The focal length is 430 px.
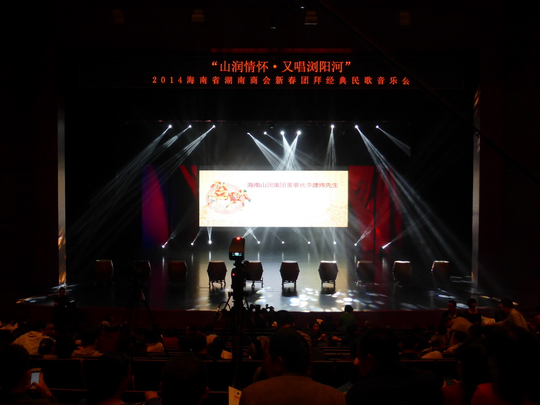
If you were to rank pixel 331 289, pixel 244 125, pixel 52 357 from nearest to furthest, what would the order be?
pixel 52 357 → pixel 331 289 → pixel 244 125

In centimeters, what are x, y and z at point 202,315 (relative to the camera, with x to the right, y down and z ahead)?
(-108, 179, 678)

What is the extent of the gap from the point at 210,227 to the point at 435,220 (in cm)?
705

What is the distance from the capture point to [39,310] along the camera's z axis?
682 centimetres

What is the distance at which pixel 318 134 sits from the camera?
13.4 metres

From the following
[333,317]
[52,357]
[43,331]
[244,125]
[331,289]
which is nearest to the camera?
[52,357]

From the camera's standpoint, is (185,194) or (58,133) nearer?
(58,133)

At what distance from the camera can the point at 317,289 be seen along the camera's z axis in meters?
8.58

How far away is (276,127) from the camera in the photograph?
1264 centimetres

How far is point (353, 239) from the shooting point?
1371 cm

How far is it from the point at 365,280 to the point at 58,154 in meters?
6.51

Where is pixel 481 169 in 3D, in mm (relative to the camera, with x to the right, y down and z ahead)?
(3771, -598, 7598)

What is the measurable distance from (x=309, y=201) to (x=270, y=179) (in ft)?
4.22

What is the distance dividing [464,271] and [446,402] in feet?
30.3

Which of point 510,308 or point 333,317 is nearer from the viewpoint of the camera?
point 510,308

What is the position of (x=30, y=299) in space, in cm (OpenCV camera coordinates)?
(-409, 165, 727)

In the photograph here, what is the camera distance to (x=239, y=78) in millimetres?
7391

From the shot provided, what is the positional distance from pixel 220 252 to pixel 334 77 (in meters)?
7.49

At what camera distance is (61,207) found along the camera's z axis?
798 centimetres

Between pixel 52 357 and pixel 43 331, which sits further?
pixel 43 331

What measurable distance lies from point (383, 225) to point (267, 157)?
431cm

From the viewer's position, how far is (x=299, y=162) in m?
13.7

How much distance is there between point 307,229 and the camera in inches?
556
